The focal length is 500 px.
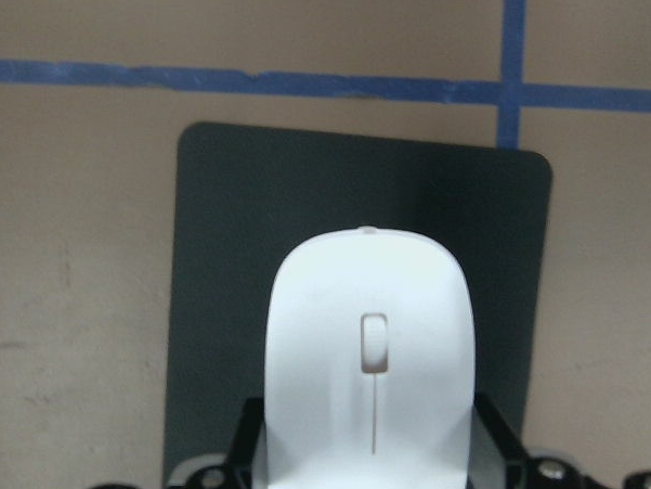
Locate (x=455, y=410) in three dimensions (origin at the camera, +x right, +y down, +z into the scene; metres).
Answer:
(0.038, 0.048, 0.146)

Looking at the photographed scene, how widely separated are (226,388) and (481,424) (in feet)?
0.421

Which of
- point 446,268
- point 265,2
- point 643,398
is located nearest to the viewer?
point 446,268

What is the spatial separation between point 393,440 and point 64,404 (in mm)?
162

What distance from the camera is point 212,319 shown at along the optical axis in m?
0.224

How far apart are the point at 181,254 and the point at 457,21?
0.154m

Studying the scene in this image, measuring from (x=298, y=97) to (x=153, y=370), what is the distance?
0.137 metres

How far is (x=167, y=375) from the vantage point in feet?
0.747

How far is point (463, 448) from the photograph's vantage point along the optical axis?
147mm

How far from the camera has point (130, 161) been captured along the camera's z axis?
0.217 metres

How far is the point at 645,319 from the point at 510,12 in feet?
0.485

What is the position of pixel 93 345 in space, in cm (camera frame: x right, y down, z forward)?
(-10.4, 4.5, 22.6)

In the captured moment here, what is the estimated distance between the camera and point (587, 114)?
215 millimetres

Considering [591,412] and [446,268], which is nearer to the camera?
[446,268]

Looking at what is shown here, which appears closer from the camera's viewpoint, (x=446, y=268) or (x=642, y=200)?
(x=446, y=268)

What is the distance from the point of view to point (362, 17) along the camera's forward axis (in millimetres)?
210

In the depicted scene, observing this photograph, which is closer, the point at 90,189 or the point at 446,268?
the point at 446,268

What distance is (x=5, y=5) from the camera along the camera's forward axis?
209 mm

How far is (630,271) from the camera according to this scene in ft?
0.733

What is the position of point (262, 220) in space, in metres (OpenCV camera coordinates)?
(-0.027, -0.010, 0.219)

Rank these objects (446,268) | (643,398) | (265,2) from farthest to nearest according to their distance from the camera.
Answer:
(643,398), (265,2), (446,268)

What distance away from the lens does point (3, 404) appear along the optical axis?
0.230 metres
